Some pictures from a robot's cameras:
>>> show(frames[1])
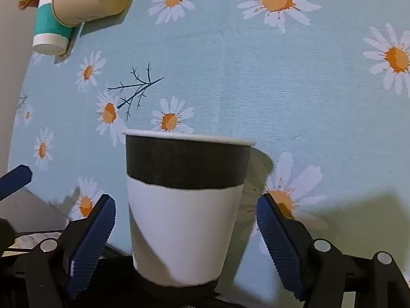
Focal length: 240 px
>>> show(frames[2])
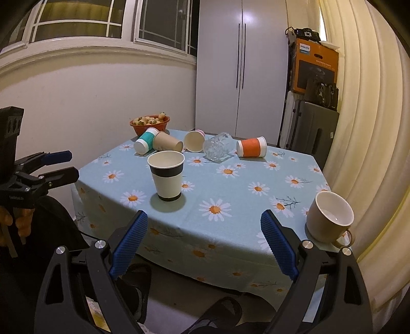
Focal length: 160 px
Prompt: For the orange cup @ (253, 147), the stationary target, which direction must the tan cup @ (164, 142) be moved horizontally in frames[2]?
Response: right

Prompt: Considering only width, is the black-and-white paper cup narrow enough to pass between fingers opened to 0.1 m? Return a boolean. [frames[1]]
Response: true

